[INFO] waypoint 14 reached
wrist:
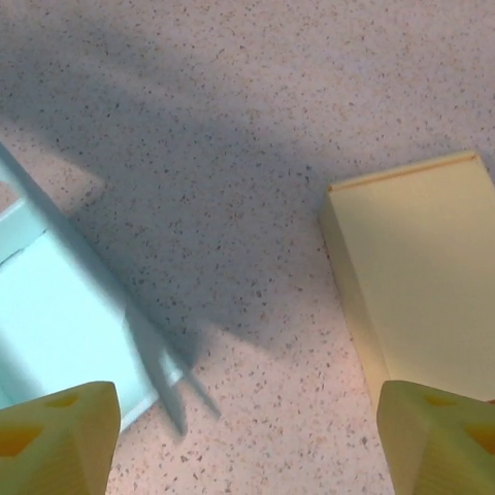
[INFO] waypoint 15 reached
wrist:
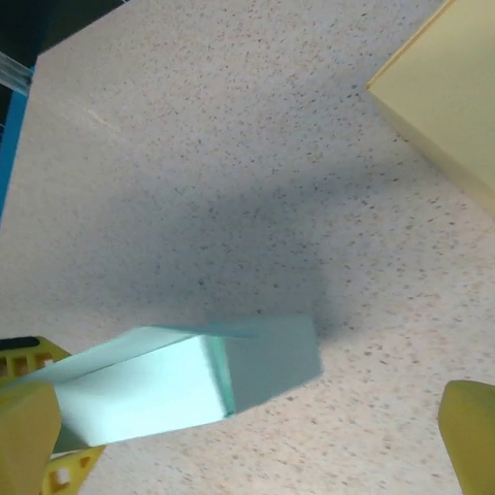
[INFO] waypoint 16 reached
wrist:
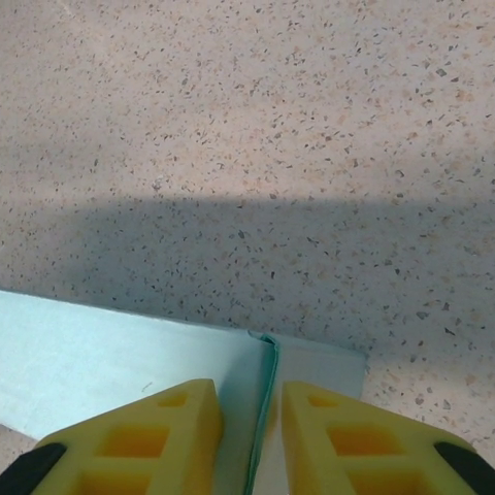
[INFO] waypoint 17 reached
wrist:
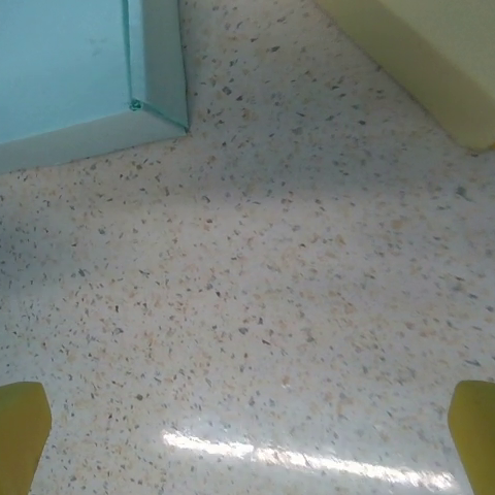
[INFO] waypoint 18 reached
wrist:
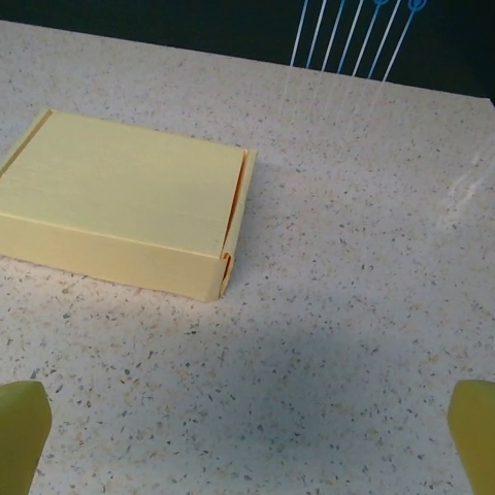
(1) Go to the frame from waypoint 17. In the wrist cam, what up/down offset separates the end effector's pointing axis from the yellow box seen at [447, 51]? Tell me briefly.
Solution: Target offset 7.3cm up.
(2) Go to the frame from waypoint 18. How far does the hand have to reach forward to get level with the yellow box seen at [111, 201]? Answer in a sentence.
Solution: That'd be 15.9cm.
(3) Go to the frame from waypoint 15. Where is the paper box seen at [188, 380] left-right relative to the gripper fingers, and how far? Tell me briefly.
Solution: About 2.5cm to the left, I think.
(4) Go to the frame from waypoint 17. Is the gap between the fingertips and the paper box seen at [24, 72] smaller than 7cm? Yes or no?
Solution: No.
